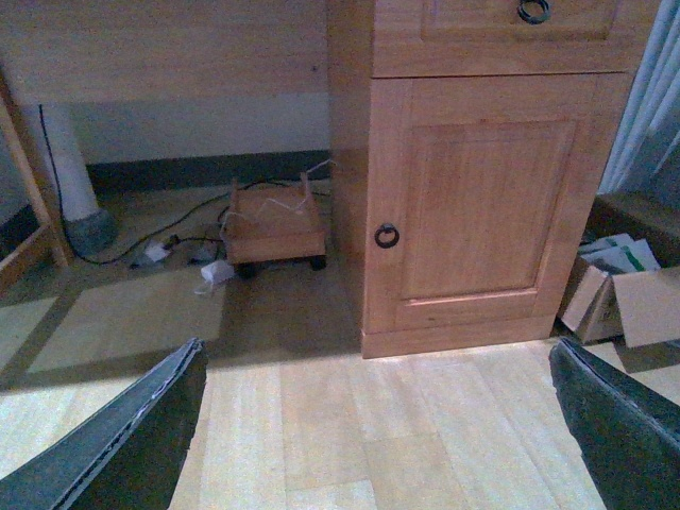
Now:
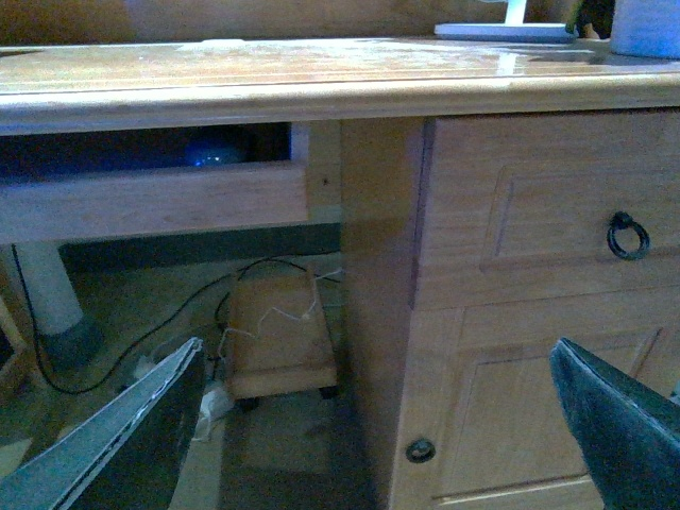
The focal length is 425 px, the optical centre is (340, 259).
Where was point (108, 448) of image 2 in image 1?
on the gripper
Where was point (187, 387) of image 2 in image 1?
on the gripper
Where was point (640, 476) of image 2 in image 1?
on the gripper
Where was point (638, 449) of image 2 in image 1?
on the gripper
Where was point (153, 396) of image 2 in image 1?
on the gripper
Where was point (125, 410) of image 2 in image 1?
on the gripper
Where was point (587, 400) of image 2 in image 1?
on the gripper
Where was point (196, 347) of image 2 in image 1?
on the gripper
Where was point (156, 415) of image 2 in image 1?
on the gripper
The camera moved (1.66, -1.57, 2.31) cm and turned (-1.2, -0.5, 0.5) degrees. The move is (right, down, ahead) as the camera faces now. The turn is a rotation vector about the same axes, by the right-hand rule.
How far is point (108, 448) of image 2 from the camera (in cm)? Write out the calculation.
Match in image 1: it moves with the camera, so can't triangulate
Depth: about 6.6 cm
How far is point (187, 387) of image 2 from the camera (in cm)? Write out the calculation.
Match in image 1: it moves with the camera, so can't triangulate
Depth: about 8.9 cm
